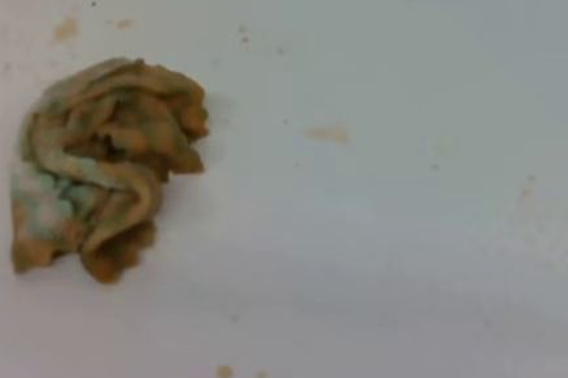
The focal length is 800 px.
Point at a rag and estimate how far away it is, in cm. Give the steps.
Position in the image: (99, 167)
Opposite edges: (15, 157), (169, 176)
Size in the image = √((169 − 15)² + (176 − 157)²) = 155 px
Physical size ≈ 6.6 cm
Distance = focal length × physical size / size in the image = 800 × 6.6 / 155 = 34.1 cm
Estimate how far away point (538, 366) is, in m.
0.322
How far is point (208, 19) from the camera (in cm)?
47.4
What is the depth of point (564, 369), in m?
0.323
